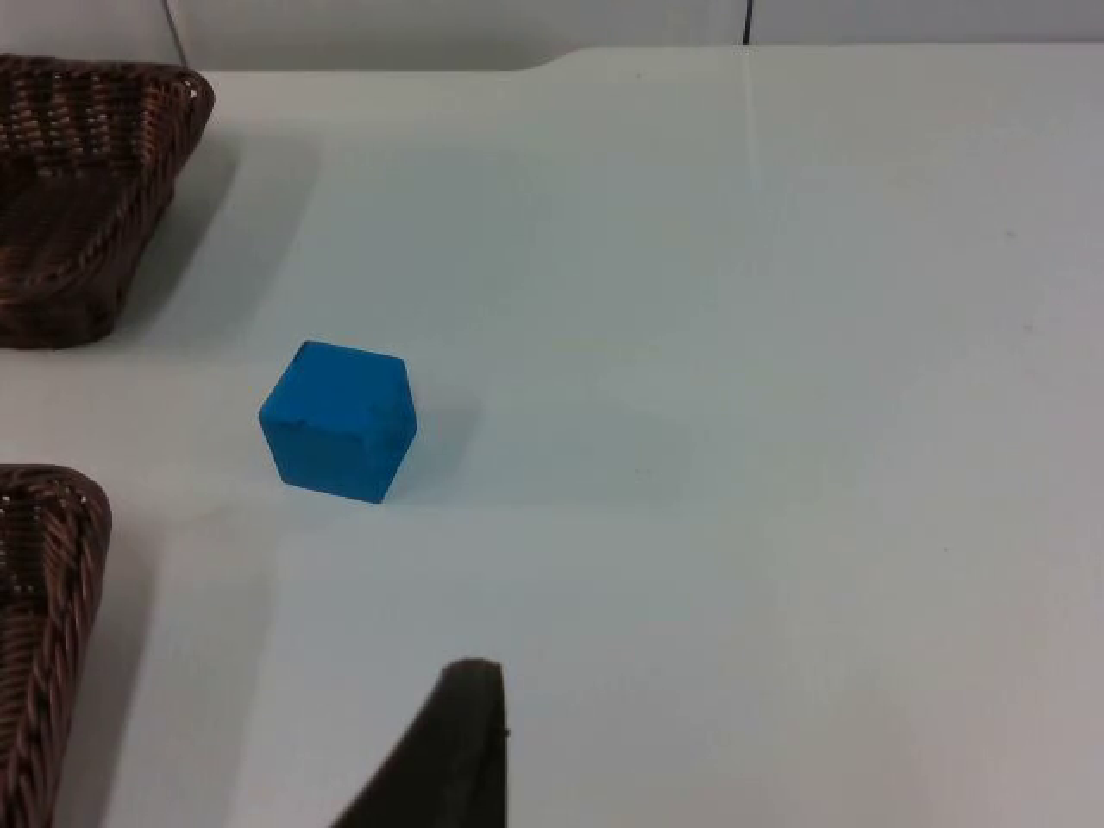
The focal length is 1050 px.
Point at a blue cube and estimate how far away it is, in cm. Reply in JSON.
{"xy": [340, 421], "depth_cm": 44.9}
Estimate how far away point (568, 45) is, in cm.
72.8
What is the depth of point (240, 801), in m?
0.39
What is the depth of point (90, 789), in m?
0.40
